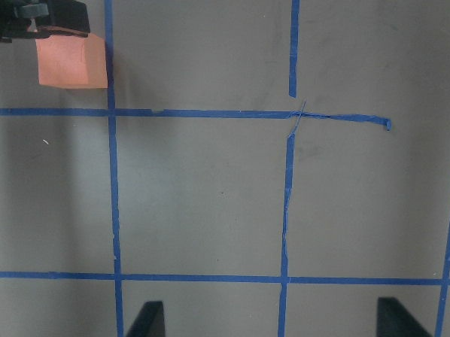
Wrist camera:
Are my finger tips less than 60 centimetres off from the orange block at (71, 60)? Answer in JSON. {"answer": true}
